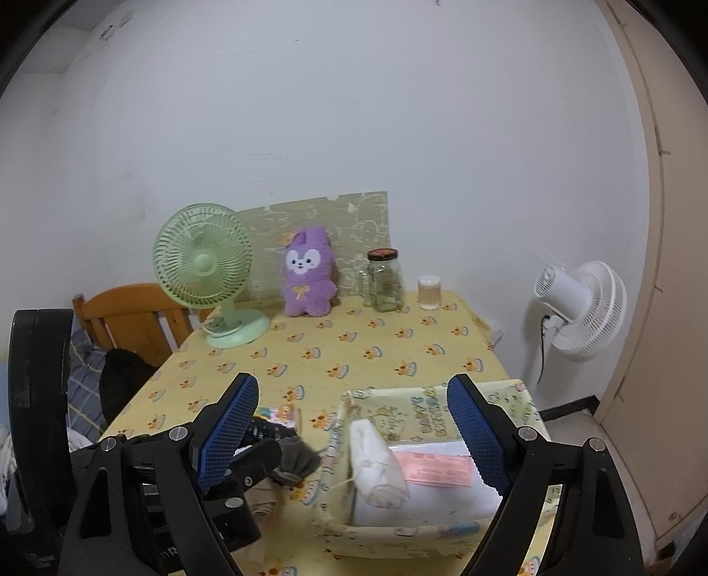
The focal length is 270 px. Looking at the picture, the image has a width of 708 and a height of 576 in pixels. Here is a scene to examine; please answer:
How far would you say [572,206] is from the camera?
1.970ft

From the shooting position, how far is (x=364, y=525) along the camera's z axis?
202mm

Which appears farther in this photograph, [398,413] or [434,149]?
[434,149]

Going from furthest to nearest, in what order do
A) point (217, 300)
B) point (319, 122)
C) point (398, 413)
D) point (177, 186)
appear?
1. point (177, 186)
2. point (319, 122)
3. point (217, 300)
4. point (398, 413)

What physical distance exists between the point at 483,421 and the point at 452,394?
3.0 cm

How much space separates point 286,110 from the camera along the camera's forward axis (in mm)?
574

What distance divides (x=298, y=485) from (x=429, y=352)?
0.32 metres

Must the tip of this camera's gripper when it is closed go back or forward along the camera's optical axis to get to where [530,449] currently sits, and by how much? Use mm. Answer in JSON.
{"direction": "back", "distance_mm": 69}

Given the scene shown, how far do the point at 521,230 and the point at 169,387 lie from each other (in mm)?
960

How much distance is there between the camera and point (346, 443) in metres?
0.23

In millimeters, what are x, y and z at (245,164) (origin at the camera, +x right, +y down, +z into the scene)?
(-289, -379, 636)

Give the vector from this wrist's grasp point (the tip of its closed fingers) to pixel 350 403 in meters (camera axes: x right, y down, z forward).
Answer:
(-0.002, 0.065, 0.136)

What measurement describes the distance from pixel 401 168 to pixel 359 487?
670 millimetres

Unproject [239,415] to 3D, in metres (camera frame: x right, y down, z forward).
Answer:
(-0.042, 0.042, 0.091)

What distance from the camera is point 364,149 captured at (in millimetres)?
611

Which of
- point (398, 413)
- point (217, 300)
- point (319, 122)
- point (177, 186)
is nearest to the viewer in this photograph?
point (398, 413)

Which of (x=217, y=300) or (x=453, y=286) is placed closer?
(x=217, y=300)

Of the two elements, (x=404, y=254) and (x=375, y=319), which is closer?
(x=375, y=319)

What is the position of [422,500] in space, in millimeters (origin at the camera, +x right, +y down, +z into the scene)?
(74, 204, 222)

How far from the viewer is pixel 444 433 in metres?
0.27

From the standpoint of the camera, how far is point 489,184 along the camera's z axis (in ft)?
2.03

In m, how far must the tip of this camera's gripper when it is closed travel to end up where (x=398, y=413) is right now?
0.17

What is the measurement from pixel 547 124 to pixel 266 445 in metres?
0.95

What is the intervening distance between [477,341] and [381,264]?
10.68 inches

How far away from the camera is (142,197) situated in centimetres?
67.0

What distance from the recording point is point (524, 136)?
54.6 cm

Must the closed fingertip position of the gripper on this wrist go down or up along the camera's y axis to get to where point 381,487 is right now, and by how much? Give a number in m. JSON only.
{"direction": "down", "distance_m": 0.123}
